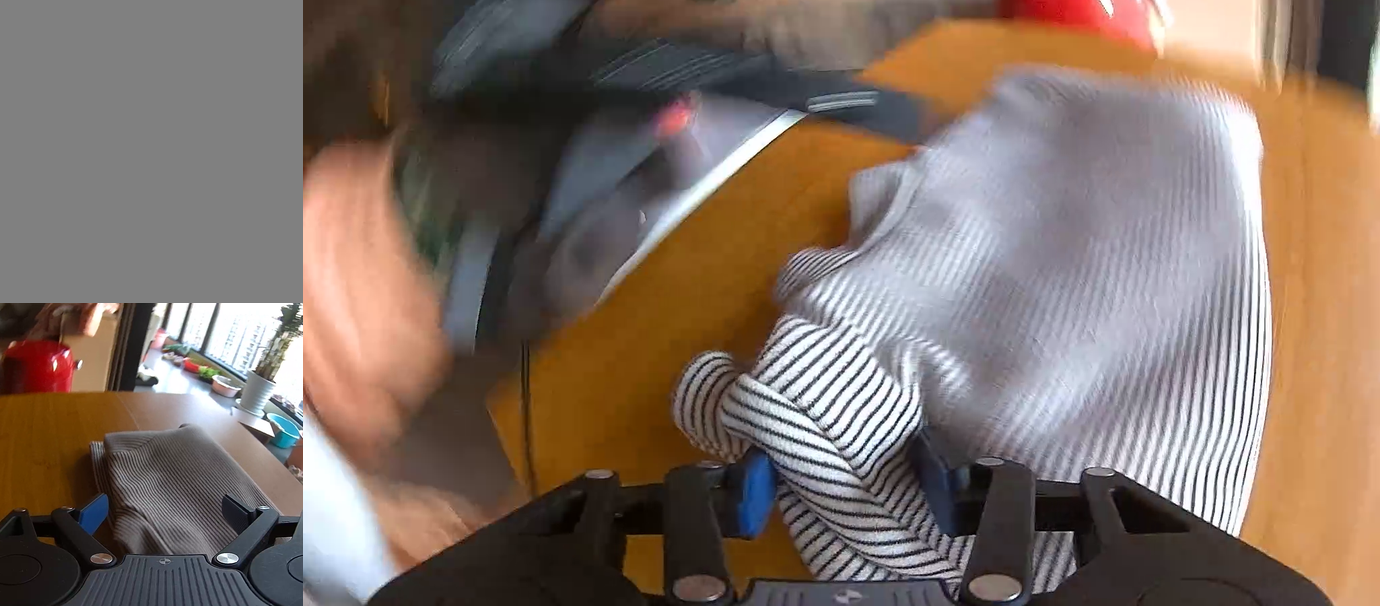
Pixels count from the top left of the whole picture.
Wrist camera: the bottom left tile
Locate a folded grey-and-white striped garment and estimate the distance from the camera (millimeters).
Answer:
[178,467], 252 millimeters

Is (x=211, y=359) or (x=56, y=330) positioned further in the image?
(x=211, y=359)

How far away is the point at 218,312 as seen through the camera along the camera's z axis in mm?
2425

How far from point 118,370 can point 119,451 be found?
1.01 m

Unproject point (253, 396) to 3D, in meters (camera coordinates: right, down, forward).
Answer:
(0.933, -0.529, 1.759)

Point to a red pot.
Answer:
(37, 367)

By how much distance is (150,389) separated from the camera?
1.85 meters

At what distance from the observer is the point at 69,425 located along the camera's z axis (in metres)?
0.34

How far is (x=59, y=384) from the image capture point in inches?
23.49

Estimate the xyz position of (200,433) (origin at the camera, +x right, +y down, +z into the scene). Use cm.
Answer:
(7.0, -2.9, 30.2)

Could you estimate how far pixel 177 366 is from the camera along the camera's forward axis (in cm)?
266.5

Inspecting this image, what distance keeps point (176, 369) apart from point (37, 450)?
2575mm

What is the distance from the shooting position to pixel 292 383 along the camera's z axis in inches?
68.48

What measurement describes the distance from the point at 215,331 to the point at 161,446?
3.04m

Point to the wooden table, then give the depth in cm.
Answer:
(43,433), 30.6 cm

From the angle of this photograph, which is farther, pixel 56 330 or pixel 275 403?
pixel 275 403

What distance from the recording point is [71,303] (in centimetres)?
64.8

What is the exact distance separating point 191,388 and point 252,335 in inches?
43.17

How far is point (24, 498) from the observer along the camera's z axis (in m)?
0.21

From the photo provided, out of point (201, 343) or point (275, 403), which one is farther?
point (201, 343)
